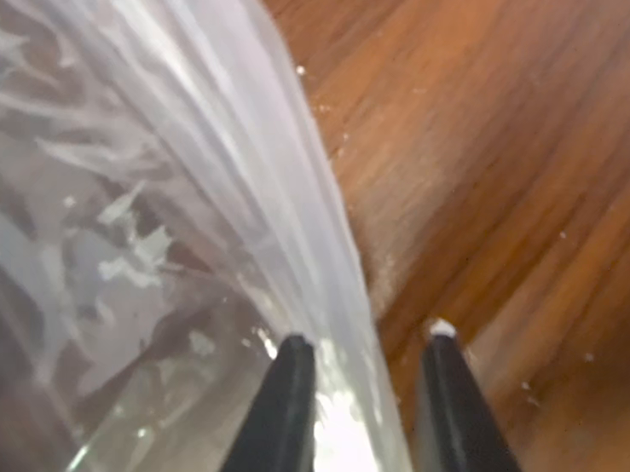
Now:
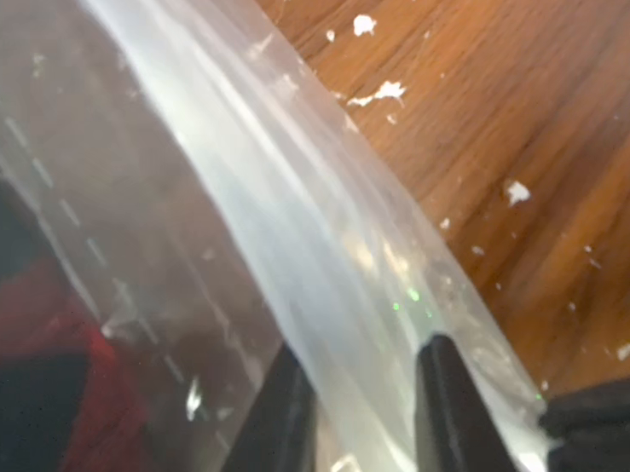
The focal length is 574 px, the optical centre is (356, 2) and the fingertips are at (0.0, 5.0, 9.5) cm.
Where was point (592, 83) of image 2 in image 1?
[534, 200]
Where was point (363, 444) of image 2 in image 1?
out of view
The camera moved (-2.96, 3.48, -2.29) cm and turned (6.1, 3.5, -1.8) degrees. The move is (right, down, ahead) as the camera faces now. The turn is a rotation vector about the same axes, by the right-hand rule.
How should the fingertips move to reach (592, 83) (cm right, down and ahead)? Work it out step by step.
Match in image 1: (534, 200)
Lens distortion: small
With the camera's turn undone = (534, 200) rotated by (-6.1, -3.5, 1.8) degrees = (496, 272)
Parallax in y = 272 - 83 = 189 px
Pixels from centre = 272 - 2 = 270 px
Depth = (focal length * move down - pixels from centre * move ahead) / parallax = (574 * 3.48 - 270 * (-2.29)) / 189 = (1997.52 - (-618.3)) / 189 = 2615.82 / 189 = 13.8 cm
Right of the camera ~ 5.7 cm
Down from the camera ~ 1.8 cm
From the fingertips = (right, down, depth) - fingertips = (5.7, 1.8, 13.8) - (0.0, 5.0, 9.5) = (5.7, -3.2, 4.3) cm
Between the fingers? no
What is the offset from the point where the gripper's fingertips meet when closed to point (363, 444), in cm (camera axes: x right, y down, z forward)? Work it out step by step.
Match in image 1: out of view, so can't triangulate
Depth by eye ~ 10.5 cm
Right of the camera ~ 0.1 cm
Down from the camera ~ 7.6 cm
From the fingertips = (right, down, depth) - fingertips = (0.1, 7.6, 10.5) - (0.0, 5.0, 9.5) = (0.1, 2.6, 1.0) cm
Between the fingers? no
